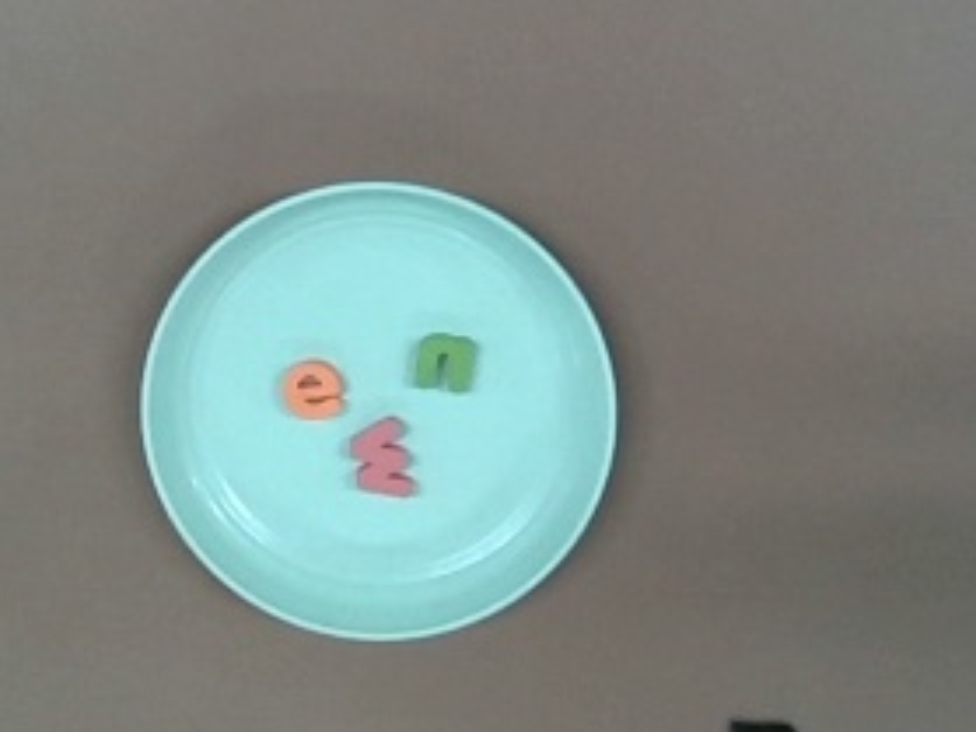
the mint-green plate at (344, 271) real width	19.7 cm
